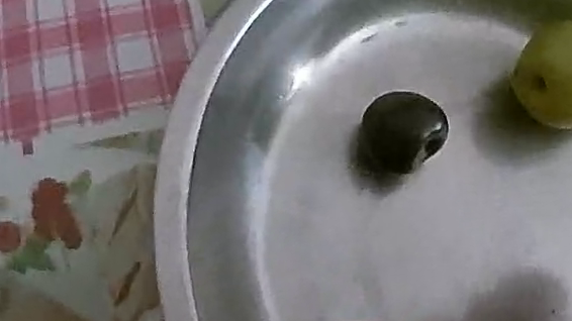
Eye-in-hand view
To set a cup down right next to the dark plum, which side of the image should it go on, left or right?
right
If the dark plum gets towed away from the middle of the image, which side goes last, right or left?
left
